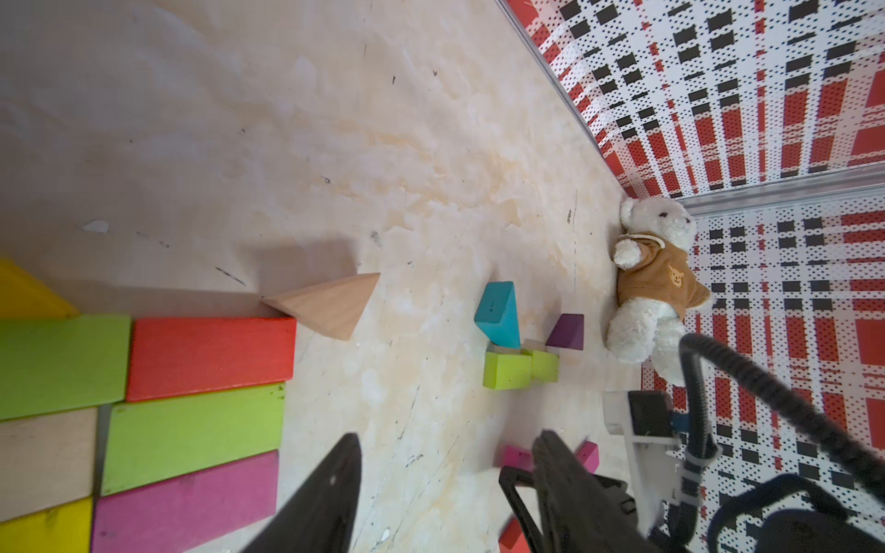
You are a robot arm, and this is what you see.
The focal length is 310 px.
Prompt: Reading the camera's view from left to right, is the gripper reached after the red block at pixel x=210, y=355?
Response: yes

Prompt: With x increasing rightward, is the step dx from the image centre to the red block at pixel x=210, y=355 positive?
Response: no

